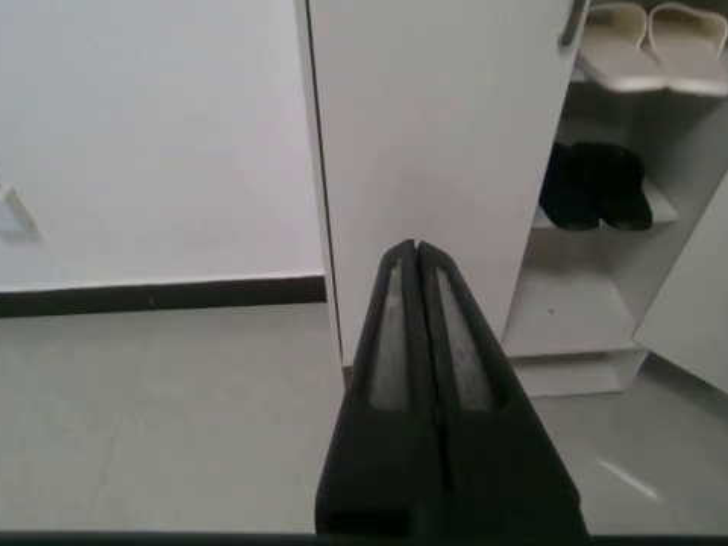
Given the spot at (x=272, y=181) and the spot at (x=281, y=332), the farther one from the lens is the spot at (x=281, y=332).
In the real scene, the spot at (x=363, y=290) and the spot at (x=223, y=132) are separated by 35 cm, point to point.
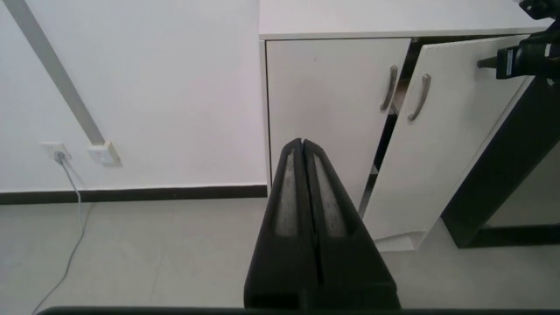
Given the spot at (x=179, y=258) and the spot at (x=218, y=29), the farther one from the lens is the spot at (x=179, y=258).
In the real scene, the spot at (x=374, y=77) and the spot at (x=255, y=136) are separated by 51 cm, point to point.
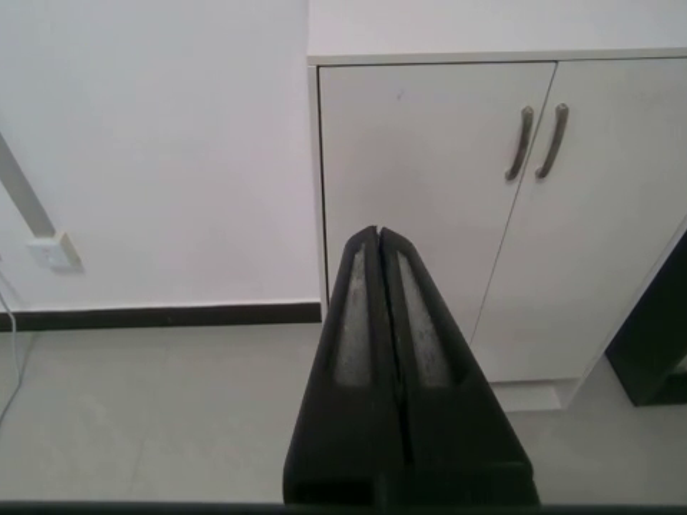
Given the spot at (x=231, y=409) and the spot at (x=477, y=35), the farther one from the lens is the spot at (x=231, y=409).
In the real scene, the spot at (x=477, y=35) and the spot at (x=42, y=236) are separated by 88 cm, point to point.
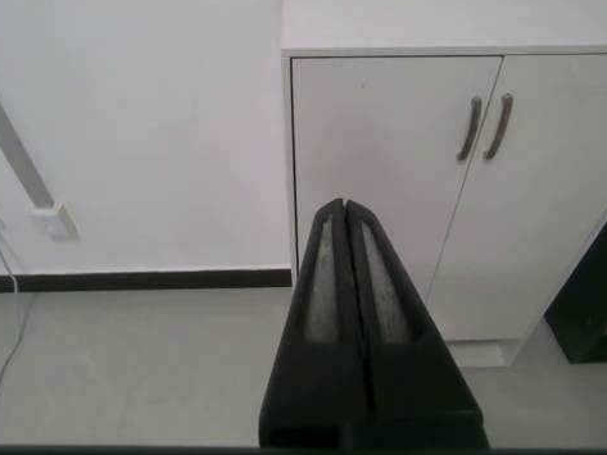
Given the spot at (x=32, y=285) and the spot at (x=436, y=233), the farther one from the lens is the spot at (x=32, y=285).
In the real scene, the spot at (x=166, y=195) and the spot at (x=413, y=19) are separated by 64 cm, point to point.
